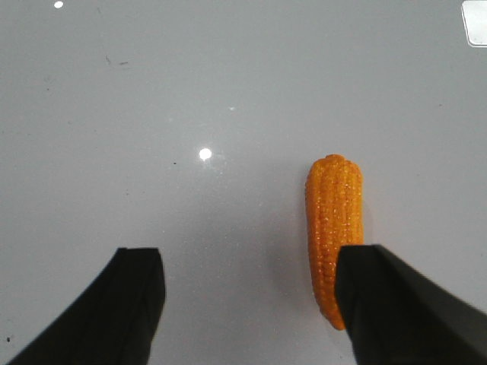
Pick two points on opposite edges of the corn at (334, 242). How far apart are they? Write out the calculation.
Physical span ≈ 13.6 cm
Edge pixels: (333, 154), (336, 328)
Apparent span = √((336 − 333)² + (328 − 154)²) = 174 px
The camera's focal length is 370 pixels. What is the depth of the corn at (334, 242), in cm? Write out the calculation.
Distance = focal length × physical span / apparent span = 370 × 13.6 / 174 = 28.9 cm
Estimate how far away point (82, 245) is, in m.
0.347
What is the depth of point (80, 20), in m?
0.494
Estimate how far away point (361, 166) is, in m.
0.353
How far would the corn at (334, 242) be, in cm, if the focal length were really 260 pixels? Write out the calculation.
Distance = focal length × physical span / apparent span = 260 × 13.6 / 174 = 20.3 cm
